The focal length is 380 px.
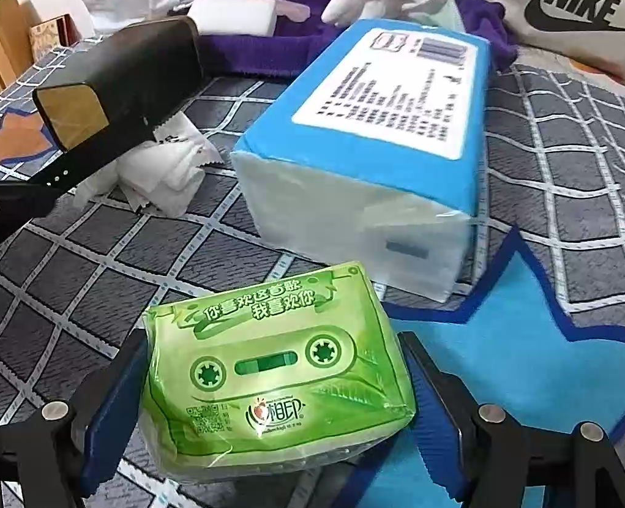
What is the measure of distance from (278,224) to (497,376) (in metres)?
0.106

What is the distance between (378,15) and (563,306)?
292mm

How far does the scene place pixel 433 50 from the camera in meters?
0.170

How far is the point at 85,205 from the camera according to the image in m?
0.200

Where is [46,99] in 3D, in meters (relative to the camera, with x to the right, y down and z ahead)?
(-0.185, -0.108, 0.200)

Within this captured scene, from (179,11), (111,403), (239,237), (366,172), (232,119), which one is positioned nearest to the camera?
(111,403)

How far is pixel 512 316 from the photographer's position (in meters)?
0.139

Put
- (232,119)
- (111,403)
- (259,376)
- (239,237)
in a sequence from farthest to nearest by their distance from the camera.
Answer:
1. (232,119)
2. (239,237)
3. (259,376)
4. (111,403)

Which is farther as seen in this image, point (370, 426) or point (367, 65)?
point (367, 65)

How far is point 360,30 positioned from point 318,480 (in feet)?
0.732

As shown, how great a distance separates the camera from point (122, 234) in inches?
7.19

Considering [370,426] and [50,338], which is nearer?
[370,426]

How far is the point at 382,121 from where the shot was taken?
131mm

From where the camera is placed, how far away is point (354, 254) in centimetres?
14.9

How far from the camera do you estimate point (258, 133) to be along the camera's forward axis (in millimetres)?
135

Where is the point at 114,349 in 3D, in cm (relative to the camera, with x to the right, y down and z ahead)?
(-8.2, 4.1, 14.0)

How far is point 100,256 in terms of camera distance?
0.173 meters

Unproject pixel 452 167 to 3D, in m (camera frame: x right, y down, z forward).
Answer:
(0.047, -0.028, 0.116)

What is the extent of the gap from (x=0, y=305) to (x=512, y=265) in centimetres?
26.3

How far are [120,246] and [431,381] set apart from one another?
16.0 cm

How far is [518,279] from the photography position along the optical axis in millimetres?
150

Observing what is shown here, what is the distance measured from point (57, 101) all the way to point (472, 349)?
0.922 ft

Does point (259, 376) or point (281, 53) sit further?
point (281, 53)
